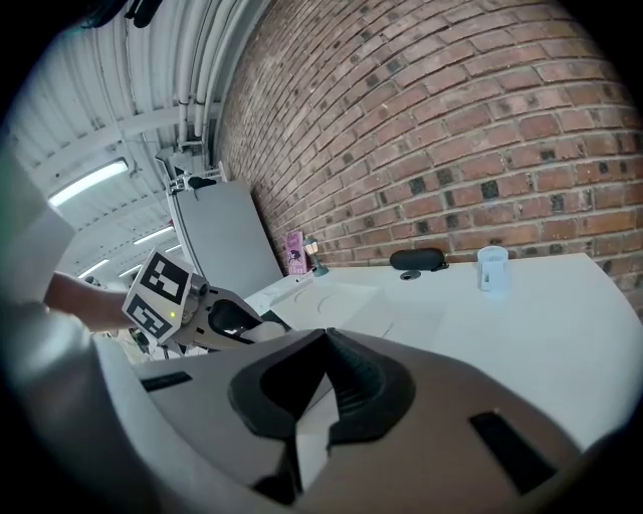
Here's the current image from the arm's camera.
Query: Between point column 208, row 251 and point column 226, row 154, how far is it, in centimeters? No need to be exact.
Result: approximately 127 centimeters
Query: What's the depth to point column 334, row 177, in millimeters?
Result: approximately 547 millimeters
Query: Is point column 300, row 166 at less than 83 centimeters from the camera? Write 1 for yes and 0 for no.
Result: 1
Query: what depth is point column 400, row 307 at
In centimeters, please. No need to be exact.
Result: approximately 29 centimeters
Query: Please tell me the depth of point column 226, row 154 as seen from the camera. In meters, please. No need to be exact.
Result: approximately 1.33 meters
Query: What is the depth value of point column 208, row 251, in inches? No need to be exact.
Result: approximately 32 inches
